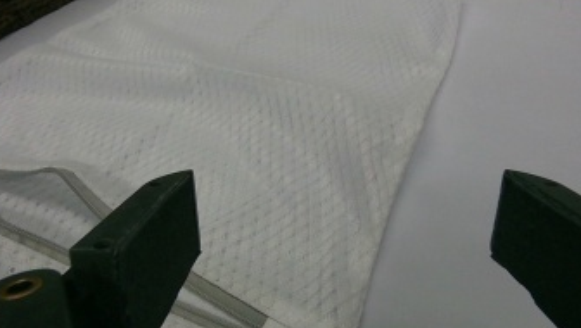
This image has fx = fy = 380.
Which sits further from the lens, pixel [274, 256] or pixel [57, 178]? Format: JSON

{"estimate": "pixel [57, 178]"}

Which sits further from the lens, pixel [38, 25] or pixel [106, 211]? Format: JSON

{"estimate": "pixel [38, 25]"}

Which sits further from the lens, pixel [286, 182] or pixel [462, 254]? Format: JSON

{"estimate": "pixel [286, 182]"}

